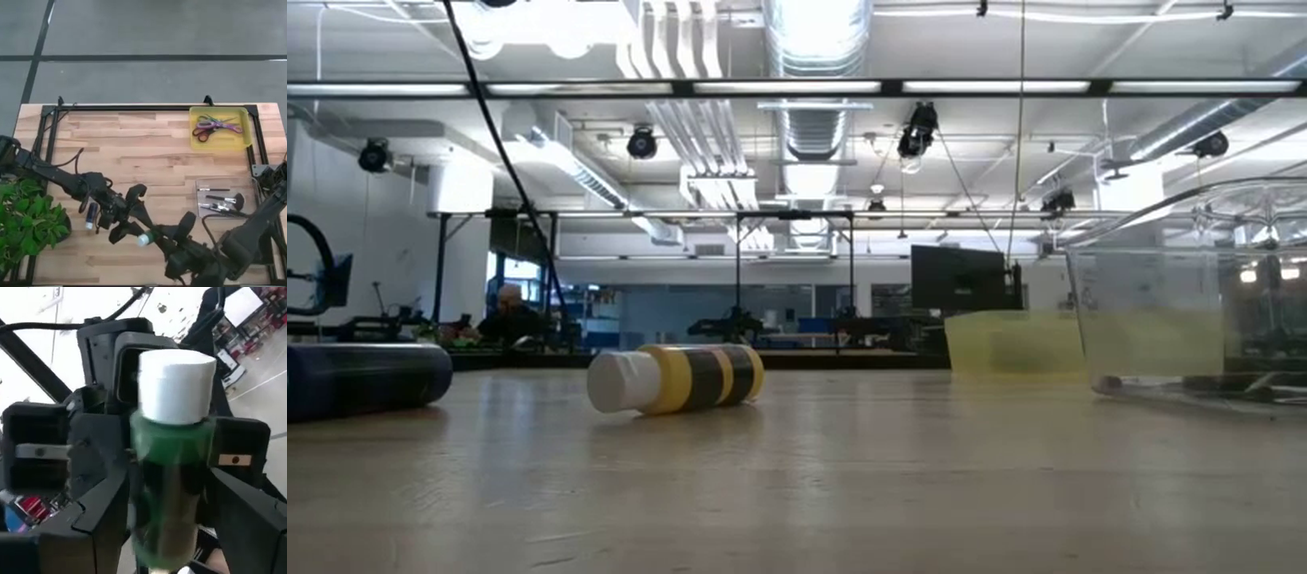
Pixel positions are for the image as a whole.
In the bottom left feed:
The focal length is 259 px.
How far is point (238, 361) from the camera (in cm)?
445.7
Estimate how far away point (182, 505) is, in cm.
9.7
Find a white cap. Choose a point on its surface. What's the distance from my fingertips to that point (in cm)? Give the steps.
Where the fingertips would meet: pixel (168, 478), depth ~ 11.0 cm
White cap: pixel (176, 384), depth ~ 8.4 cm
Ahead = object depth - fingertip depth = 8.4 - 11.0 = -2.6 cm
Right of the fingertips ~ 0.0 cm
Down from the fingertips ~ -3.5 cm
Total distance = sqrt(ahead**2 + right**2 + down**2) = sqrt((-2.6)**2 + 0.0**2 + (-3.5)**2) = 4.4 cm
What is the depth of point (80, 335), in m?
0.24
